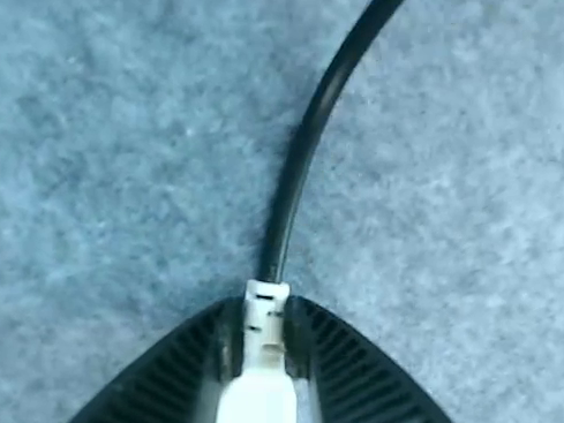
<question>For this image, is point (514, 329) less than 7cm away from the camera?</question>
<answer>no</answer>
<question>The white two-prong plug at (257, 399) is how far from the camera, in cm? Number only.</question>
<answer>11.3</answer>
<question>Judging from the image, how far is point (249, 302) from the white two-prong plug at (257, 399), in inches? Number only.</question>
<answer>0.8</answer>
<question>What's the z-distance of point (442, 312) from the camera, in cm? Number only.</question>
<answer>13.4</answer>
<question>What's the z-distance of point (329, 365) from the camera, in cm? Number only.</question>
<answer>9.8</answer>
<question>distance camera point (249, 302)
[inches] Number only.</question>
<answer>4.6</answer>
